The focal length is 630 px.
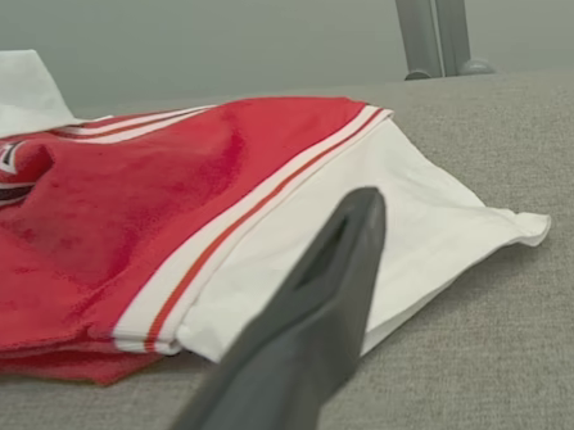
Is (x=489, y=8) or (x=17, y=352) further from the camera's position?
(x=489, y=8)

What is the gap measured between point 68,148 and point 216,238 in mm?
58

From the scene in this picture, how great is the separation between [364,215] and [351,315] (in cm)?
1.7

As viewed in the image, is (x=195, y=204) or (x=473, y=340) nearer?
(x=473, y=340)

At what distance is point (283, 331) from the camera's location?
0.279 ft

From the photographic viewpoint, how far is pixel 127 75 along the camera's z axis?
815mm

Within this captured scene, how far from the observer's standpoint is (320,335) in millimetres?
87

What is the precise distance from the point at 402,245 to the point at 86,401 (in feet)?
0.385

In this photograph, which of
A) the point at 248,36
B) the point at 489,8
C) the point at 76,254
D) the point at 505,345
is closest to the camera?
the point at 505,345

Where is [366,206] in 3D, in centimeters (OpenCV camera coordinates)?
(1.3, -0.1, 10.3)

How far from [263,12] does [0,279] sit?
518 mm

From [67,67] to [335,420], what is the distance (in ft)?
2.355

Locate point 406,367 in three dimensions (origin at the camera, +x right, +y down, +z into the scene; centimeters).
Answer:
(3.9, 5.2, 21.6)

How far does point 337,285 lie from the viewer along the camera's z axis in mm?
91

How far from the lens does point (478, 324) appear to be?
220 mm

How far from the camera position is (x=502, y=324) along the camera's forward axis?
0.216m

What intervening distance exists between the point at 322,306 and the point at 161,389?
6.54 inches

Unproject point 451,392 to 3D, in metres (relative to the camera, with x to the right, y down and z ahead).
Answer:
(0.052, 0.057, 0.203)

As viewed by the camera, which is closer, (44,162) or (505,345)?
(505,345)

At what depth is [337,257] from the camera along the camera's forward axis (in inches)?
3.76

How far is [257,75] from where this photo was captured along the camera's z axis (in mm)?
765

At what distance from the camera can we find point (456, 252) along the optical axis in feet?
0.741

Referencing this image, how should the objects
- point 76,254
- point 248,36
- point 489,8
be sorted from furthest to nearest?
point 248,36 > point 489,8 > point 76,254
